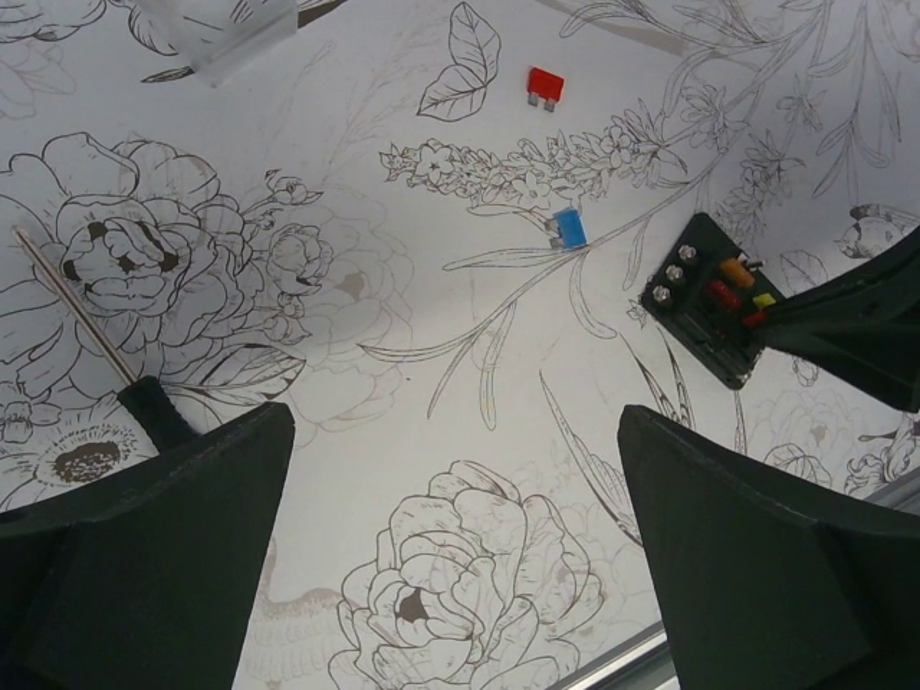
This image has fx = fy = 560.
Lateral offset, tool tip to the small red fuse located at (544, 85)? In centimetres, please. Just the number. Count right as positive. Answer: 5.0
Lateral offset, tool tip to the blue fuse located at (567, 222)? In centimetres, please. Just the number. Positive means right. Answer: 6.3
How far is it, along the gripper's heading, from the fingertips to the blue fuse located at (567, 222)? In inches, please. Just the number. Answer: 6.3
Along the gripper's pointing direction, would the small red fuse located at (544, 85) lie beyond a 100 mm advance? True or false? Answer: true
